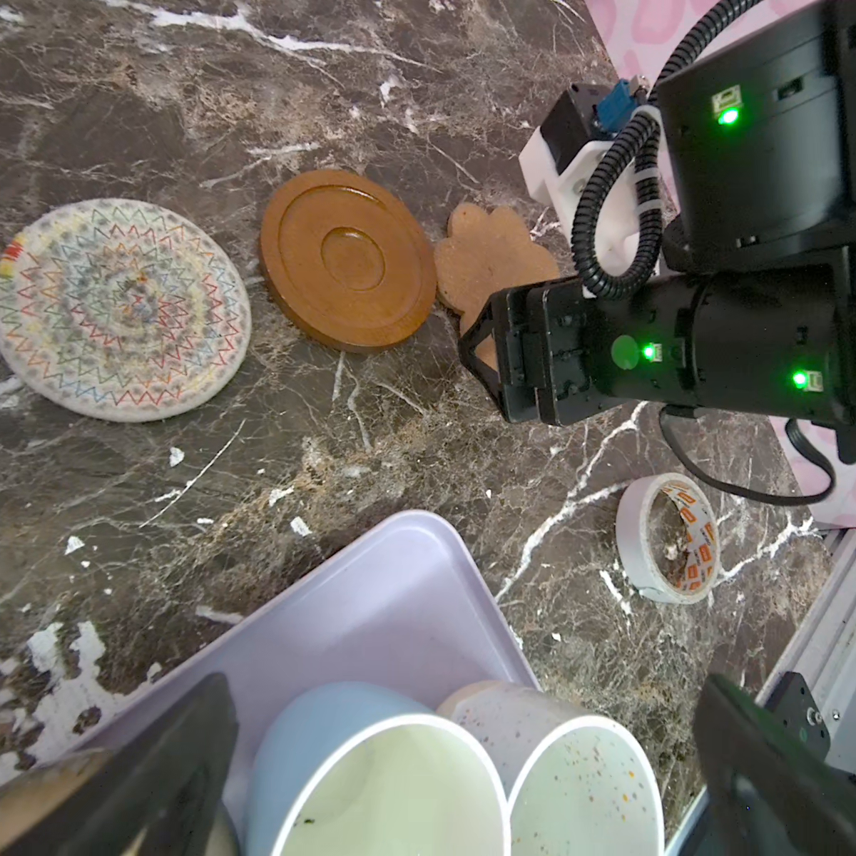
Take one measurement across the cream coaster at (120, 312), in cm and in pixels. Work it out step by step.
Real size ~ 10.7 cm
Edges: (123, 199), (123, 422)
Size in the image = 422 - 199 = 223 px
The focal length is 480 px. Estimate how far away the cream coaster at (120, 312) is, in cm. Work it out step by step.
Distance from the camera = focal length * real size / size in the image = 480 * 10.7 / 223 = 23.0 cm
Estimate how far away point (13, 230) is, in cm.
22.2
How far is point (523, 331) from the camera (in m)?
0.242
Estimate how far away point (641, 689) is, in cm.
34.7
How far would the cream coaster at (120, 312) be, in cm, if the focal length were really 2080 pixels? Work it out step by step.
Distance from the camera = focal length * real size / size in the image = 2080 * 10.7 / 223 = 99.8 cm
